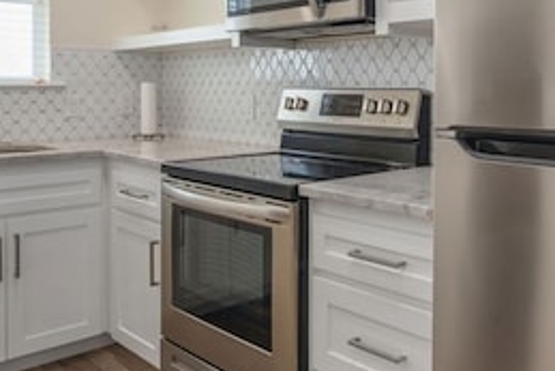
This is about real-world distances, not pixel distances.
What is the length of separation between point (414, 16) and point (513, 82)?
2.67 ft

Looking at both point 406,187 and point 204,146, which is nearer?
point 406,187

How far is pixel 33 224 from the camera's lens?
9.27 feet

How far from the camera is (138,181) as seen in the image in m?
2.76

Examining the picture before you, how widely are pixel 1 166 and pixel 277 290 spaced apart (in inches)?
56.0

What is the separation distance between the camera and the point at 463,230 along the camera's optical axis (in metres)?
1.27

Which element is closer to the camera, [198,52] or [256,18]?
[256,18]

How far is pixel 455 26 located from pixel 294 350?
1.07m

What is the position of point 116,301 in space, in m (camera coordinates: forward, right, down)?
(3.01, -0.70, 0.49)

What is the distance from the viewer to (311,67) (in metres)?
2.76

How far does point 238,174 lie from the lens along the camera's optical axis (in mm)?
2069

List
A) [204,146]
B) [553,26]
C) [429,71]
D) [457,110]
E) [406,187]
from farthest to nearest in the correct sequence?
[204,146] > [429,71] > [406,187] > [457,110] > [553,26]

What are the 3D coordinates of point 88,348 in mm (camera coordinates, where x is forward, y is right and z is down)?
(3117, -834, 715)

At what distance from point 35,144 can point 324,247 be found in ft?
6.73

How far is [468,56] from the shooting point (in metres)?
1.22

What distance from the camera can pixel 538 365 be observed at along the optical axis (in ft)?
3.79

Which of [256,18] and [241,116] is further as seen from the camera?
[241,116]

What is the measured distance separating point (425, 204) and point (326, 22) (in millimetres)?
882

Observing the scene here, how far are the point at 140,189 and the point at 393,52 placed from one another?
1199mm

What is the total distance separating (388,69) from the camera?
7.82 ft

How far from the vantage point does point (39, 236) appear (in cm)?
285

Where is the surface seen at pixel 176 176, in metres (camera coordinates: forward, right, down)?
(2.36, -0.35, -0.04)

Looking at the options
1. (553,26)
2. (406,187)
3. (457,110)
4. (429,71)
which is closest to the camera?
(553,26)
